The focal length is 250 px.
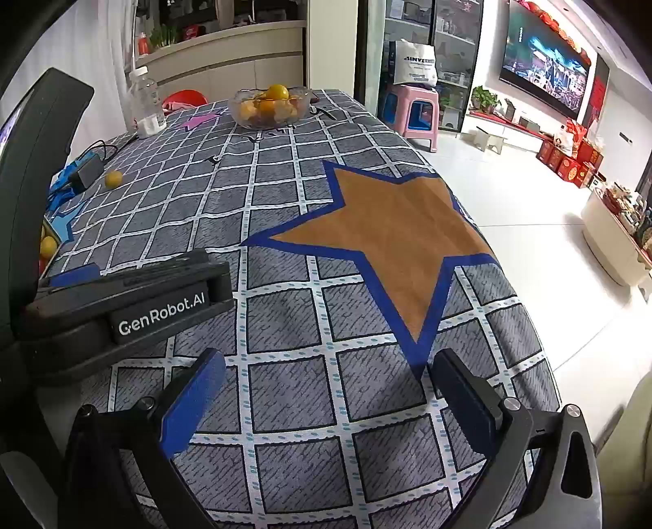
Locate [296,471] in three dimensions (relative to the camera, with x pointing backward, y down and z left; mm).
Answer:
(-83, 82, 14)

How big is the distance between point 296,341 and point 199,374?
0.052 m

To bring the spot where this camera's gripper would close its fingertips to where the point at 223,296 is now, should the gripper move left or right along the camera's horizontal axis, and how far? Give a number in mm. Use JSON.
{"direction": "left", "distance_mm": 45}

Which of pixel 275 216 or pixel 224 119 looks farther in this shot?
pixel 224 119

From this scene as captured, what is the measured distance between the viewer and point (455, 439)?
0.085 meters

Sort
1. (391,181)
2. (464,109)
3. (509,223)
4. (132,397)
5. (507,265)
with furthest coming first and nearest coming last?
(464,109) → (509,223) → (507,265) → (391,181) → (132,397)

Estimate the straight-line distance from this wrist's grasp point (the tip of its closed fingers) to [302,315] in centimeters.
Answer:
2.2

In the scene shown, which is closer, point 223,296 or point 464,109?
point 223,296

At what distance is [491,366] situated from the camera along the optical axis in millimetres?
103

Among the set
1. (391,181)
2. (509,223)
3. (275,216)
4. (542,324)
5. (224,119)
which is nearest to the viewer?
(275,216)

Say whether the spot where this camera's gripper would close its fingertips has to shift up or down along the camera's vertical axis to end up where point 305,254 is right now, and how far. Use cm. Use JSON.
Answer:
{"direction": "up", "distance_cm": 5.1}

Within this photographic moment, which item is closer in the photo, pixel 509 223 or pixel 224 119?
pixel 224 119

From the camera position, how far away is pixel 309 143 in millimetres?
259

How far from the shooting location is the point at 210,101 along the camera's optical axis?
3.680ft

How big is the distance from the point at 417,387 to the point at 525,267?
1.144 m

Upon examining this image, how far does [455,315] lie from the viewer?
123mm

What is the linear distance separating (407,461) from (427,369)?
4.5 cm

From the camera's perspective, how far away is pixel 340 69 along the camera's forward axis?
3.452 ft

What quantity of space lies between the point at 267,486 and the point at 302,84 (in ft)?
5.531

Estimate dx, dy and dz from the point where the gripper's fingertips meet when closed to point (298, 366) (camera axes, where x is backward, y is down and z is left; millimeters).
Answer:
(16, 5, 15)

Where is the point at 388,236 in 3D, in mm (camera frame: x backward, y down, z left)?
(-162, -28, -40)

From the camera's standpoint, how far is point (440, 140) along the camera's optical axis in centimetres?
167.6

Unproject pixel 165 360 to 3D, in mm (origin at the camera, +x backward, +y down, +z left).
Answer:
(-109, 44, 87)

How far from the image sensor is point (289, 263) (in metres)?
0.151

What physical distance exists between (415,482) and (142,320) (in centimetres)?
12.3

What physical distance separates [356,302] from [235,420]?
0.282 feet

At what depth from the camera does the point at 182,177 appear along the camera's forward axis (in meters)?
0.223
